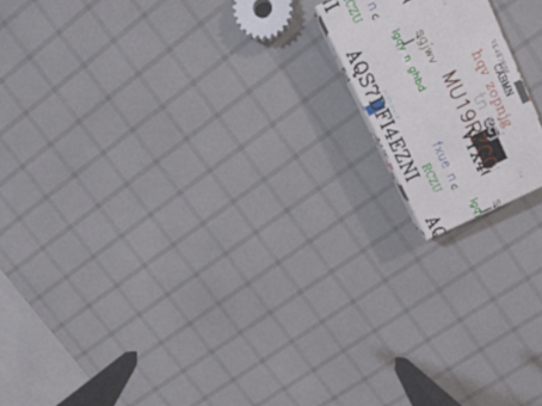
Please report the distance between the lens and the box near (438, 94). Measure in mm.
Looks like 215 millimetres.

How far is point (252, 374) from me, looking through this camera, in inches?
Somewhere near 10.5 inches.

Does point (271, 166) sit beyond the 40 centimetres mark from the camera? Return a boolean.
false

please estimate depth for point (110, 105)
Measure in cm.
Close to 24.8 centimetres.

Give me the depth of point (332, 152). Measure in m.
I'd say 0.243 metres.

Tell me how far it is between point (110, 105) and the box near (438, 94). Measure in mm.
~157 millimetres

